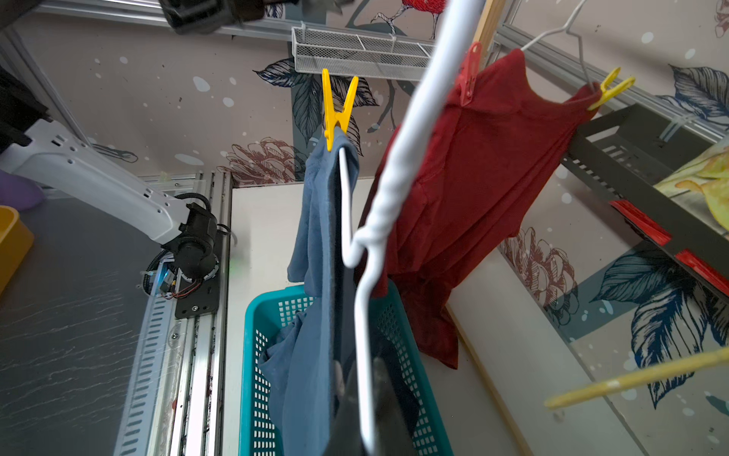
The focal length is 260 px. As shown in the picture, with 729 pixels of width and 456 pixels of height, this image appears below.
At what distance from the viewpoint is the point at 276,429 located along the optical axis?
382mm

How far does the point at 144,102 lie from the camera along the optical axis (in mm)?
587

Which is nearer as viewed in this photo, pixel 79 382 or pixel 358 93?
pixel 79 382

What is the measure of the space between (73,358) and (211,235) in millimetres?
276

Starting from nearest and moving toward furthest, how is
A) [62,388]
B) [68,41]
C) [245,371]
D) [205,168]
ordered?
[245,371], [62,388], [68,41], [205,168]

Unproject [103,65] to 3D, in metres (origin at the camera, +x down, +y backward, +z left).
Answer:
(-0.304, -0.523, 0.537)

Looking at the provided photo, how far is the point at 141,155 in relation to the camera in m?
0.665

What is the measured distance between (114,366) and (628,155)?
3.019 ft

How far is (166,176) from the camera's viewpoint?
2.331ft

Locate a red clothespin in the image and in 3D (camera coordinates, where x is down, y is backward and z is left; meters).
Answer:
(469,75), at (-0.130, -0.239, -0.097)

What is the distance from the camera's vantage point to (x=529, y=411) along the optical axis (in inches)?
19.06

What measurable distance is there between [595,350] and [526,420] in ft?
0.816

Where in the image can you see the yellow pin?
(339,119)

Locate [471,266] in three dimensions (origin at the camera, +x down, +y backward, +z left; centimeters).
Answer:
(8.8, -58.4, -24.2)

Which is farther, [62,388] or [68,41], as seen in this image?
[68,41]

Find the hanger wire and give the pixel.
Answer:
[362, 315]

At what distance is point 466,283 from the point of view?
2.126 feet

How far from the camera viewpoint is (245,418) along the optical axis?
1.077 feet

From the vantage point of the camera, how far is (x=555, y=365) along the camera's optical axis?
1.804ft

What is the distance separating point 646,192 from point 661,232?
0.055 metres
